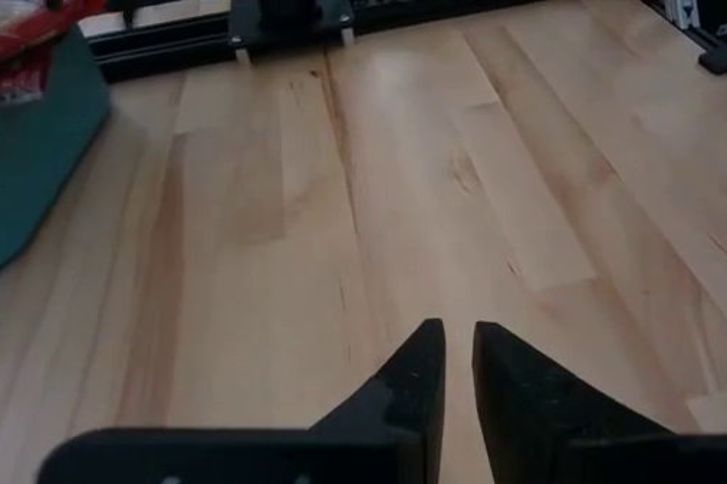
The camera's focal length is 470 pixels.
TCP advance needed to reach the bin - 9 inches.
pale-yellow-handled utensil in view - No.
